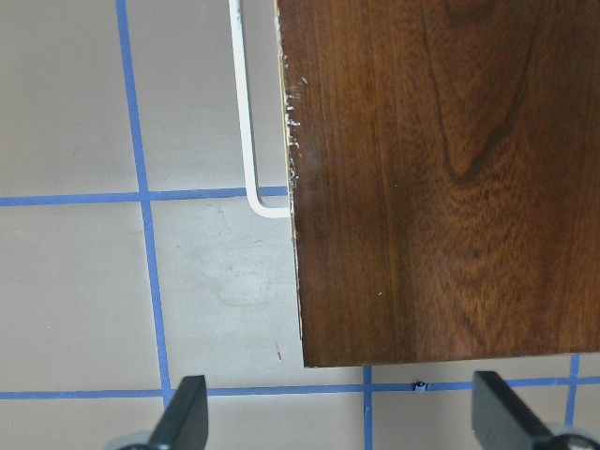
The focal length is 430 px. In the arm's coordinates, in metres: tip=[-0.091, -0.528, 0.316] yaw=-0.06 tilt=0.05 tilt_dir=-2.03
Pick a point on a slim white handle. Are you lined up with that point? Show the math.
Slim white handle: pixel (274, 213)
Spot straight below the gripper: (327, 289)
Gap right in the image ≈ -0.037 m
Gap up in the image ≈ 0.042 m
Image right, in the arm's axes = (cos(yaw), sin(yaw)) = (cos(-0.06), sin(-0.06)) = (0.998, -0.060)
Image up, in the arm's axes = (-sin(yaw), cos(yaw)) = (0.060, 0.998)
Move = gap right · image right + gap up · image up = -0.037 · (0.998, -0.060) + 0.042 · (0.060, 0.998) = (-0.034, 0.044) m
New position = tip + move = (-0.091, -0.528) + (-0.034, 0.044) = (-0.125, -0.484) m
Distance to move = √((-0.034)² + 0.044²) = 0.056 m
Lined up (within 0.02 m)? 0.056 ≥ 0.02, so no
